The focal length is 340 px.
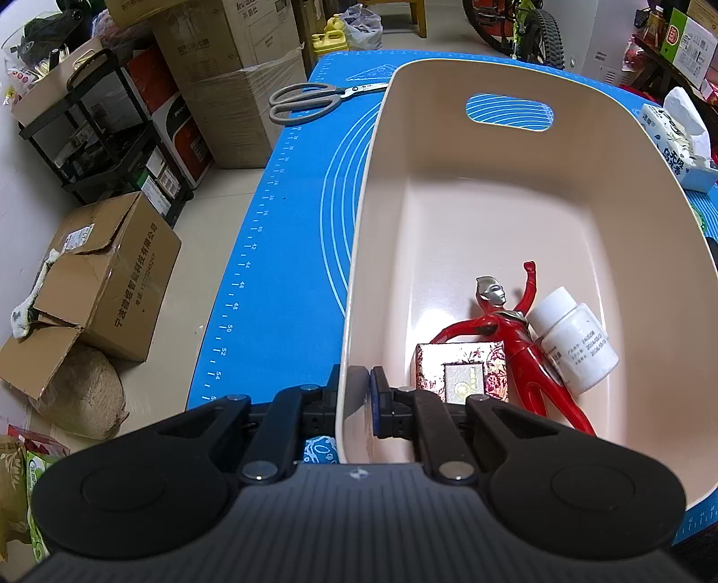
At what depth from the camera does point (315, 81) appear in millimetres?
412

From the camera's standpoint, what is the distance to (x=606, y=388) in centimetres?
18.9

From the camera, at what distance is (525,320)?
191mm

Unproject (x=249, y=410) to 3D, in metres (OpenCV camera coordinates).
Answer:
(-0.031, 0.032, 0.085)

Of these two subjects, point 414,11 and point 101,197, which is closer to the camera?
point 101,197

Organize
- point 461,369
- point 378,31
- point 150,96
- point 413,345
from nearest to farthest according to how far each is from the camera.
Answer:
point 461,369 < point 413,345 < point 150,96 < point 378,31

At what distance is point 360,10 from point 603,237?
1.694m

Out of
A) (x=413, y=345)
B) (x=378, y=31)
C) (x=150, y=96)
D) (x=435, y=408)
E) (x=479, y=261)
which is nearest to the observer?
(x=435, y=408)

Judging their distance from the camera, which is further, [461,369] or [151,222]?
[151,222]

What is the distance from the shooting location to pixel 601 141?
0.208 metres

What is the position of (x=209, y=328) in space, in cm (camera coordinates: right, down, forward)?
(-12.2, 2.8, 24.7)

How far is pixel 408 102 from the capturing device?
22.3 cm

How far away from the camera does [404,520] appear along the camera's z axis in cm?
4.5

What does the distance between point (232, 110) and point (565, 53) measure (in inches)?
58.02

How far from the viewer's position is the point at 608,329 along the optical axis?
0.681 ft

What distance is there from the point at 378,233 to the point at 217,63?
826 mm

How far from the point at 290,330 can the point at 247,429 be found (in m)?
0.163

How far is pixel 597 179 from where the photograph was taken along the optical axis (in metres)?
0.231

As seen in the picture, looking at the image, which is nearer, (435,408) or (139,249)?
(435,408)

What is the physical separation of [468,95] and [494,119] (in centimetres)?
14.3

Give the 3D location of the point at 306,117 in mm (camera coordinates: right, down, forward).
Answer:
(-67, -210, 355)

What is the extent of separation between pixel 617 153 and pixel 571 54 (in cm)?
146.9

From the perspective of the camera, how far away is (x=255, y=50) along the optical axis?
0.671m
